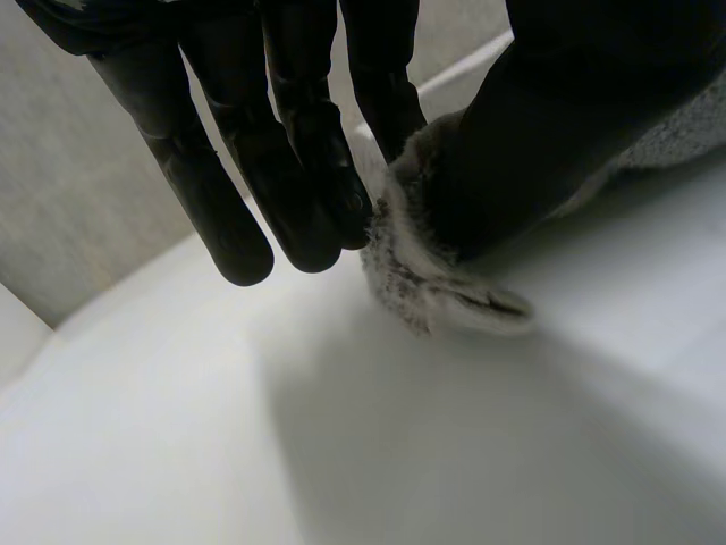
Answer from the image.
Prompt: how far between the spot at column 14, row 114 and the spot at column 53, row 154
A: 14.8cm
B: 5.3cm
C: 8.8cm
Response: B

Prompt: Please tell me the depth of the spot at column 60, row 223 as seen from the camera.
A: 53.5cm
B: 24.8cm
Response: A

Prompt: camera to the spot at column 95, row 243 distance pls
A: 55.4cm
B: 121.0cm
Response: A

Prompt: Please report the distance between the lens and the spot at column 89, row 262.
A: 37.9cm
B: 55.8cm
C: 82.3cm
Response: B

